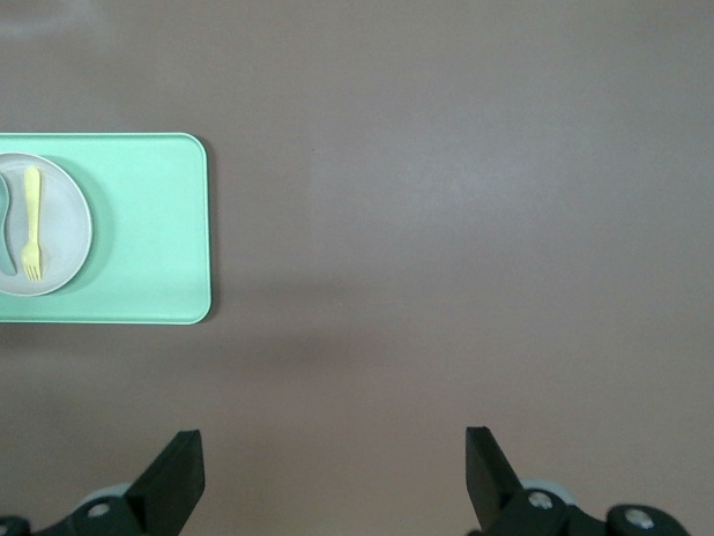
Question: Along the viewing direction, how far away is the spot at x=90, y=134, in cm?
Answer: 62.0 centimeters

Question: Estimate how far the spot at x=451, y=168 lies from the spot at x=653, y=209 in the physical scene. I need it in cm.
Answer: 28.2 centimeters

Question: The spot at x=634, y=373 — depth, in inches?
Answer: 24.5 inches

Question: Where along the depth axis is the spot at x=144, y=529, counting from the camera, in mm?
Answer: 110 millimeters

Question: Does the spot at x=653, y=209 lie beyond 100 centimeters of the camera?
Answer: no

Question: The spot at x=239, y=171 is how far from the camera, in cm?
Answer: 62.0 centimeters

